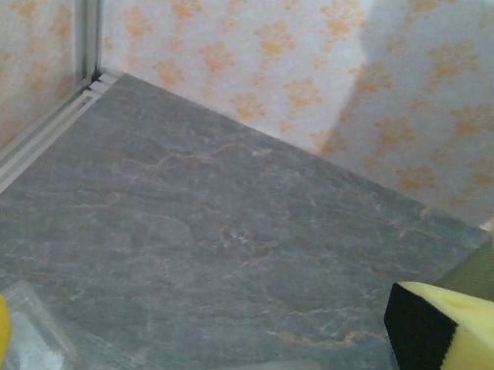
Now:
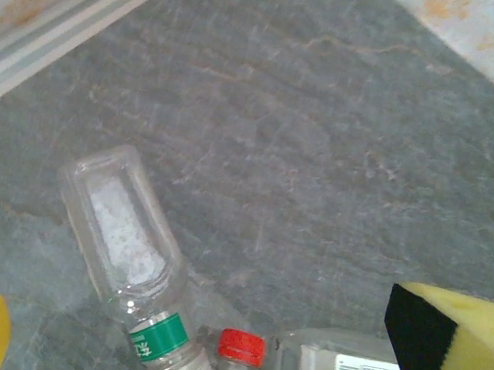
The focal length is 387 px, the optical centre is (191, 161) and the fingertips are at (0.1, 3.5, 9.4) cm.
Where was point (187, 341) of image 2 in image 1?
out of view
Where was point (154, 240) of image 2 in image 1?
[51, 345]
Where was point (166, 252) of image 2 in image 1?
[62, 351]
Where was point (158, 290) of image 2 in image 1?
out of view
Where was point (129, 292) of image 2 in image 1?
out of view
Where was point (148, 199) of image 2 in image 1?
[44, 316]
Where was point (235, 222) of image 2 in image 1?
[127, 315]
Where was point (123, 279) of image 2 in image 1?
out of view
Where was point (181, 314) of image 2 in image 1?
out of view
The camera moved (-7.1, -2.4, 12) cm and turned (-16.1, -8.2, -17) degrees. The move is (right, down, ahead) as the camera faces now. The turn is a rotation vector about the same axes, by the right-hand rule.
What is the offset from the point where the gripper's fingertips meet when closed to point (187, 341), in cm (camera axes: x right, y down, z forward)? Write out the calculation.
In image 1: out of view, so can't triangulate
Depth ≈ 24.0 cm
Right of the camera = (x - centre x) · depth / focal length = (187 - 191) · 24.0 / 387 = -0.2 cm
Down from the camera = (y - centre y) · depth / focal length = (341 - 161) · 24.0 / 387 = 11.2 cm
Offset = (right, down, depth) - fingertips = (-0.2, 11.2, 24.0) - (0.1, 3.5, 9.4) = (-0.3, 7.7, 14.6) cm
If I closed now, would that point be between the fingertips? no
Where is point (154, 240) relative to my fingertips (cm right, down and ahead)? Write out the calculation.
In image 1: (51, 345)
Lens distortion: small
With the camera's turn undone = (51, 345) rotated by (16.1, 8.2, 17) degrees = (91, 186)
Parallax in x = 91 - 154 = -63 px
Pixels from centre = 91 - 191 = -100 px
Depth = (focal length · move right - pixels from centre · move ahead) / parallax = (387 · (-7.1) - (-100) · 12) / (-63) = (-2747.7 - (-1200)) / (-63) = -1547.7 / (-63) = 24.6 cm
Right of the camera = (x - centre x) · depth / focal length = (154 - 191) · 24.6 / 387 = -2.4 cm
Down from the camera = (y - centre y) · depth / focal length = (240 - 161) · 24.6 / 387 = 5.0 cm
Offset = (right, down, depth) - fingertips = (-2.4, 5.0, 24.6) - (0.1, 3.5, 9.4) = (-2.5, 1.5, 15.2) cm
If I closed now, would that point be between the fingertips? no
